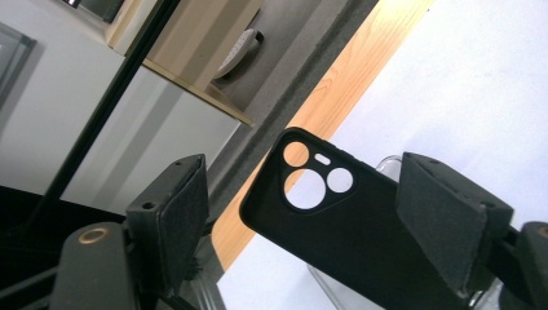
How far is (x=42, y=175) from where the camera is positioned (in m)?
1.113

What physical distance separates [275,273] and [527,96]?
0.276 meters

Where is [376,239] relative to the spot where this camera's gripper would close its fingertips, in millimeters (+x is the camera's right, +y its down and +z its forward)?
(60, 51, 77)

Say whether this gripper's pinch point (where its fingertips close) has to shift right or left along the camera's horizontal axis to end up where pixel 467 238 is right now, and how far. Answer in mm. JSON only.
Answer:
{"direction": "right", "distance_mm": 39}

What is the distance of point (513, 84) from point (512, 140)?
0.155 ft

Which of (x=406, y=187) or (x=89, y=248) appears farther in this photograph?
(x=406, y=187)

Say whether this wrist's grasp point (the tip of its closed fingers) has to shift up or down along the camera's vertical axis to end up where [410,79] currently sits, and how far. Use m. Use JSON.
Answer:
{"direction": "up", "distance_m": 0.083}

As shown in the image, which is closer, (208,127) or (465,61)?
(465,61)

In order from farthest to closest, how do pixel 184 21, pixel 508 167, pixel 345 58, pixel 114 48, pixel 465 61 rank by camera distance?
pixel 184 21, pixel 114 48, pixel 345 58, pixel 465 61, pixel 508 167

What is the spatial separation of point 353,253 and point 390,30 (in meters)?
0.281

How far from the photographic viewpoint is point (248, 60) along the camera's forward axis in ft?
5.853

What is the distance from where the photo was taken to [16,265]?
896mm

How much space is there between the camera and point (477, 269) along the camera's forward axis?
70 mm

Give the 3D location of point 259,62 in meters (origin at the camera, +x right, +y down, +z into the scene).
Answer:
(-0.096, -0.557, 1.697)

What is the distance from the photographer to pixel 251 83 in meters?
1.678

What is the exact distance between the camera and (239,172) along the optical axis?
1459mm

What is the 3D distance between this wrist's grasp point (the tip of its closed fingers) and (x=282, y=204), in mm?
88

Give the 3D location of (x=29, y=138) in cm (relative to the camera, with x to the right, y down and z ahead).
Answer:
(-91.6, -5.9, 103.5)

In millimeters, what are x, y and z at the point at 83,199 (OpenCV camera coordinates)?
(-865, 203, 1255)

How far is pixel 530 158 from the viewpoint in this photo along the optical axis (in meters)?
0.197

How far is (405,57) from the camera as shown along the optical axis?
0.962ft

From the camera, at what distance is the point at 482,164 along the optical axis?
21.4cm

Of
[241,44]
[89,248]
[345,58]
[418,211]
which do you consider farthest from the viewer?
[241,44]

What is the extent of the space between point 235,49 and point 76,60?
91.2 cm

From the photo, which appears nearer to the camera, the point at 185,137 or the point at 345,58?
the point at 345,58

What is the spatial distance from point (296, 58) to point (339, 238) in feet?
4.570

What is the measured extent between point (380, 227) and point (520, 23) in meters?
0.211
